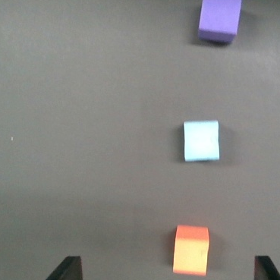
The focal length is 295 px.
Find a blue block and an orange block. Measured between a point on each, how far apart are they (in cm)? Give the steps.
Blue block: pixel (201, 140), depth ≈ 50.1 cm
Orange block: pixel (190, 249), depth ≈ 52.2 cm
Gap across the image ≈ 19.5 cm
Depth gap = 52.2 - 50.1 = 2.1 cm
Distance = sqrt(gap across the image^2 + depth gap^2) = sqrt(19.5^2 + 2.1^2) = 19.6 cm
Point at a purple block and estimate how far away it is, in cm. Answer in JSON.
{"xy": [219, 15], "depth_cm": 46.1}
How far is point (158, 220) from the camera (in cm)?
57.8
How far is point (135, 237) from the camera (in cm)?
58.6
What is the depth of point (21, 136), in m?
0.565
